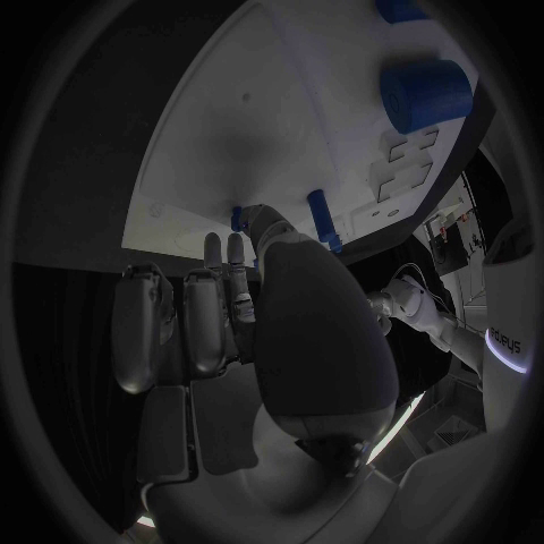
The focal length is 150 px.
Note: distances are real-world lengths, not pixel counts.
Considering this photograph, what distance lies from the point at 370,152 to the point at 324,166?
0.181ft

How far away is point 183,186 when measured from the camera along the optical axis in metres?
0.086

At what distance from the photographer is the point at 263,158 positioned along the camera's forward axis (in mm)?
87

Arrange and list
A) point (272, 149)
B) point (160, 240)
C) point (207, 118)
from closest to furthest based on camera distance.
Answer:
point (207, 118) < point (272, 149) < point (160, 240)

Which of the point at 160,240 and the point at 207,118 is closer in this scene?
the point at 207,118

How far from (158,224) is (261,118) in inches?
5.22

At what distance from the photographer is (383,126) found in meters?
0.079

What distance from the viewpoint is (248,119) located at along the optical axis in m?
0.062

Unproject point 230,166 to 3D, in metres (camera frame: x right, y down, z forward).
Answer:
(-0.024, -0.054, 0.086)

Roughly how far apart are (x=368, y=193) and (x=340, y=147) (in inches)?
3.79

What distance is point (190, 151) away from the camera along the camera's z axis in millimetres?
67

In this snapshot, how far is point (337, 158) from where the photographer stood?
4.33 inches

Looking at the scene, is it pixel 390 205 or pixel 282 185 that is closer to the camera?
pixel 282 185

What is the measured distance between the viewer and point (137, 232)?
0.128 meters

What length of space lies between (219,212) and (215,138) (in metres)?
0.062

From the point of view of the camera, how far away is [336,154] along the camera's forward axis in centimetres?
10.6

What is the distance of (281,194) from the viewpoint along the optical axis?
0.407 ft

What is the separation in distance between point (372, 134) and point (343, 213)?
120 millimetres

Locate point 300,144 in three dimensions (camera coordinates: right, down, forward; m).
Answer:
(0.020, -0.064, 0.082)

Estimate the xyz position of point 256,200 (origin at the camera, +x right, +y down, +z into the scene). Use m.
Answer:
(-0.010, -0.049, 0.124)

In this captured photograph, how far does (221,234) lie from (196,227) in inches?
1.39

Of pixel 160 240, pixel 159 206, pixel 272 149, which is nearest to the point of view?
pixel 272 149

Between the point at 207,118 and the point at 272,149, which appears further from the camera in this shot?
the point at 272,149
